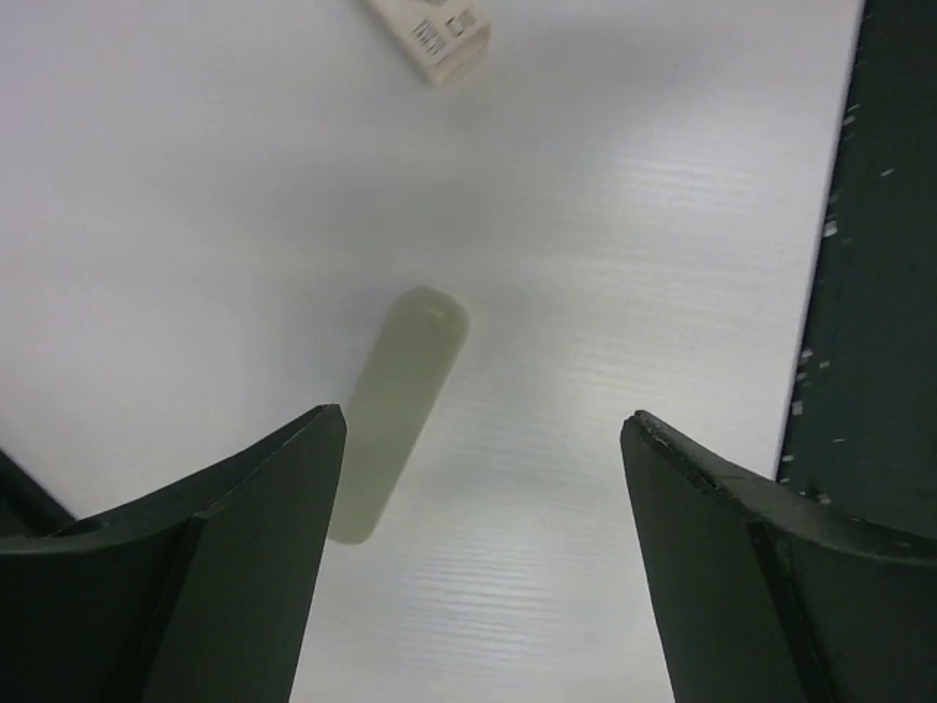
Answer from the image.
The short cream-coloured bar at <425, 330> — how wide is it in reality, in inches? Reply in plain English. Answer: The short cream-coloured bar at <425, 330> is roughly 1 inch across.
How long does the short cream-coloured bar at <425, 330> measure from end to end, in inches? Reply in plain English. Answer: In the real world, the longest dimension of the short cream-coloured bar at <425, 330> is about 4 inches.
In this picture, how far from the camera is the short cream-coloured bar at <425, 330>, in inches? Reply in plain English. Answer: The z-distance from the camera to the short cream-coloured bar at <425, 330> is 8 inches.
